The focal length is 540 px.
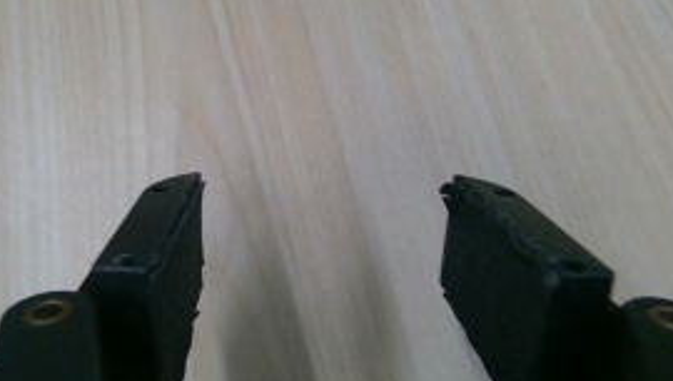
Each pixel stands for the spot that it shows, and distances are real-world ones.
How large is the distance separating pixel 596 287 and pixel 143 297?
57 mm

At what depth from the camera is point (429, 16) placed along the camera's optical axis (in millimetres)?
156

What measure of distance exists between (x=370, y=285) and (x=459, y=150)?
0.140ft

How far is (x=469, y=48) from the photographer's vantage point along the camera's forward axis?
0.507 ft

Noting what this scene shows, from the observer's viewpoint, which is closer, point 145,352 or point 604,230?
point 145,352

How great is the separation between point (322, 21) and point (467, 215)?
0.08m

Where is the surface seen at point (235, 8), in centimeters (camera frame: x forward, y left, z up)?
(15.1, 2.9, 5.2)

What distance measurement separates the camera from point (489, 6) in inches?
6.27

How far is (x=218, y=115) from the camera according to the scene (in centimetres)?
14.0

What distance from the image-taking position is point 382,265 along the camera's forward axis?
0.437 ft

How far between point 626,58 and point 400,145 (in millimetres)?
70

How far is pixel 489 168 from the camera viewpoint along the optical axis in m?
0.14

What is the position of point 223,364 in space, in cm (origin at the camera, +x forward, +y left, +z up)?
(12.2, 2.6, -4.0)

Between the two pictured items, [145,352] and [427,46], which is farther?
[427,46]

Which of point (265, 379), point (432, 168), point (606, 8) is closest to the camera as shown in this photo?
point (265, 379)

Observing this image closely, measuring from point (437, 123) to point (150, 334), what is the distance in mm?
99

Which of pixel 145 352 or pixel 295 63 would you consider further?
pixel 295 63

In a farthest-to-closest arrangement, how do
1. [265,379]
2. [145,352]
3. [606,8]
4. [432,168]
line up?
[606,8], [432,168], [265,379], [145,352]

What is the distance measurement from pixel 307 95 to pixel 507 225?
0.08 metres

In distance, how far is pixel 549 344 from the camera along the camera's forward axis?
0.07 meters

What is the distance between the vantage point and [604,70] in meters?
0.16

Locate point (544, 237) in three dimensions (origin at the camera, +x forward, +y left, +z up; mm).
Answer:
(80, -29, -7)

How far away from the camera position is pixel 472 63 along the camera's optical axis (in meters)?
0.15
